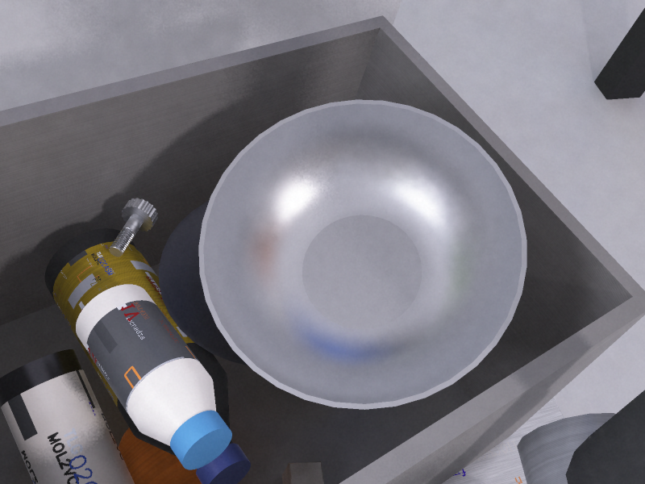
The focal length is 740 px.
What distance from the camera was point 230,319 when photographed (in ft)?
1.47

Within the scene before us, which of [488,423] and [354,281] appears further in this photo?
[354,281]

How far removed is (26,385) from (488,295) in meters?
0.29

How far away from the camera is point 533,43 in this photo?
2285mm

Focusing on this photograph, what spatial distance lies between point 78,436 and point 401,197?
25.8cm

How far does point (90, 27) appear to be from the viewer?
757 mm

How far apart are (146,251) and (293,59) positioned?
21.1 cm

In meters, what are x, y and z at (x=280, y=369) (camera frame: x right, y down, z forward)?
(-0.025, 0.076, 0.443)

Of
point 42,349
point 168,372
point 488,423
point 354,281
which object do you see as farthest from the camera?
point 42,349

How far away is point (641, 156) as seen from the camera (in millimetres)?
2080

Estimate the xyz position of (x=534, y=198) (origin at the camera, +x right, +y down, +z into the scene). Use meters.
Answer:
(0.147, -0.030, 0.515)

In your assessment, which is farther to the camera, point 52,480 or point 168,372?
point 52,480

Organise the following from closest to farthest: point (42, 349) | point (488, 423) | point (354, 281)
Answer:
point (488, 423) → point (354, 281) → point (42, 349)

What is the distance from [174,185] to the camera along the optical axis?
1.923ft

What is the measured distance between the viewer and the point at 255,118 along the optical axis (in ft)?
1.91

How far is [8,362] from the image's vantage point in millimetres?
579

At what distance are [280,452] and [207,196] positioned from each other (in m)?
0.22

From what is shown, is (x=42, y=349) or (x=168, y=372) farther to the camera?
(x=42, y=349)

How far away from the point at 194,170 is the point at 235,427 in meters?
0.21

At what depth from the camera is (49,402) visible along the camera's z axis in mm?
458

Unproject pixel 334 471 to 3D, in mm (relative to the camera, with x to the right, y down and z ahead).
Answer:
(9, 181, 589)

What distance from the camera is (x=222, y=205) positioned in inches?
18.52

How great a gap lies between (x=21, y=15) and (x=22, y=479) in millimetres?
440
